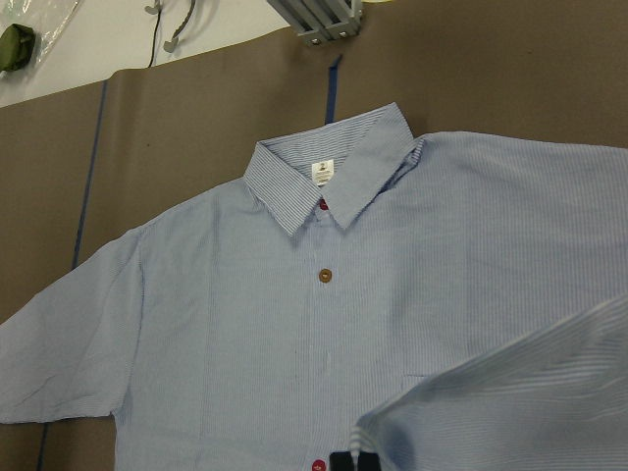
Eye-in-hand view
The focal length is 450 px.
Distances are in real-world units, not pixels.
distance from pixel (343, 436) to pixel (241, 322): 15.0 cm.
point-to-point distance pixel (237, 87)–pixel (598, 205): 39.5 cm.
camera range to pixel (422, 330): 37.1 cm.
pixel (343, 436) camera distance: 38.8 cm.
pixel (241, 322) depth from viewpoint: 46.5 cm.
distance from camera to pixel (237, 78): 54.1 cm.
depth at pixel (598, 205): 32.6 cm.
